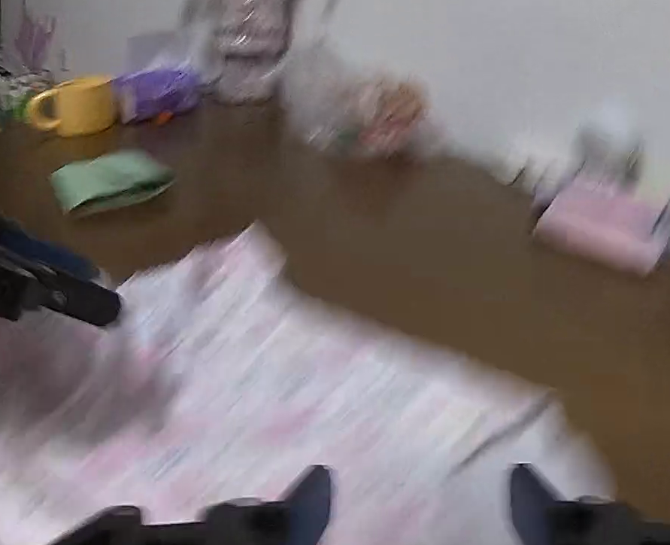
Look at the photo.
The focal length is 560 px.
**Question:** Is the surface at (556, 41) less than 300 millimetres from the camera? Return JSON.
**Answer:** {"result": false}

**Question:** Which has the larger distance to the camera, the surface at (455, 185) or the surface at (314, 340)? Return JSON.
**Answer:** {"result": "surface at (455, 185)"}

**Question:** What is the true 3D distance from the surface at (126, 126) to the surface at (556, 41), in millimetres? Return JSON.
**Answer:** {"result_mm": 591}

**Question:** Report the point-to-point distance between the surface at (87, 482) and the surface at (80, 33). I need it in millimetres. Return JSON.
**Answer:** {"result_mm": 1857}

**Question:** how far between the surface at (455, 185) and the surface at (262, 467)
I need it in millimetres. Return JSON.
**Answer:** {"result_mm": 388}

